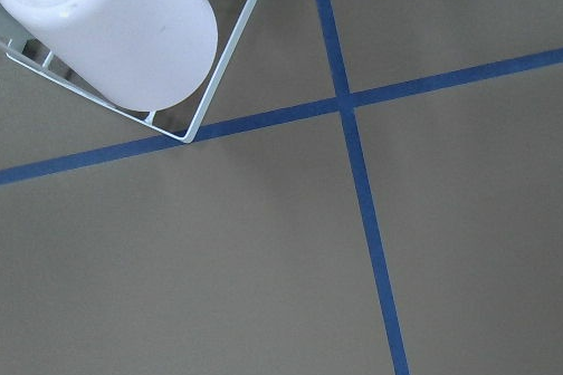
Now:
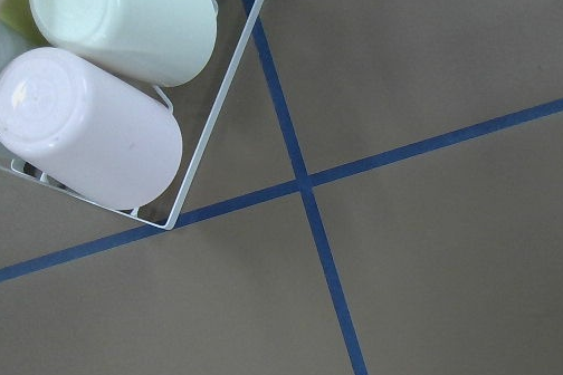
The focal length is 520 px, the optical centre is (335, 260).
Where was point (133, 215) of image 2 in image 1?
[147, 122]
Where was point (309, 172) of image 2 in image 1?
[352, 90]
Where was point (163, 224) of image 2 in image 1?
[182, 136]
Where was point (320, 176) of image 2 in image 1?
[363, 96]
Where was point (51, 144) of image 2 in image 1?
[65, 13]
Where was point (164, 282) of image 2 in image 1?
[179, 203]
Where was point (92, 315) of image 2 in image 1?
[95, 233]
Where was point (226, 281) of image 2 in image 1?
[248, 208]
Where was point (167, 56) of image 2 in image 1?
out of view
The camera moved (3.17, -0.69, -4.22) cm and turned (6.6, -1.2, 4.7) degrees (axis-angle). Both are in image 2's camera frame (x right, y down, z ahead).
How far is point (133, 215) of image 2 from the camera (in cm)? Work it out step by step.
Same point in image 1: (147, 122)
Lens distortion: small
Corrected for the turn = (147, 122) rotated by (-6.6, 1.2, -4.7) degrees = (155, 200)
Disparity in x = 155 − 133 = 22 px
Pixels from centre = 155 − 335 = -180 px
Depth = (focal length × move right − pixels from centre × move ahead) ÷ disparity = (520 × 3.17 − (-180) × (-4.22)) ÷ 22 = (1648.4 − 759.6) ÷ 22 = 888.8 ÷ 22 = 40.4 cm
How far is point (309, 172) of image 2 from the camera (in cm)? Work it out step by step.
Same point in image 1: (352, 90)
Lens distortion: small
Corrected for the turn = (352, 90) rotated by (-6.6, 1.2, -4.7) degrees = (351, 153)
Disparity in x = 351 − 309 = 42 px
Pixels from centre = 351 − 335 = 16 px
Depth = (focal length × move right − pixels from centre × move ahead) ÷ disparity = (520 × 3.17 − 16 × (-4.22)) ÷ 42 = (1648.4 − (-67.52)) ÷ 42 = 1715.92 ÷ 42 = 40.9 cm
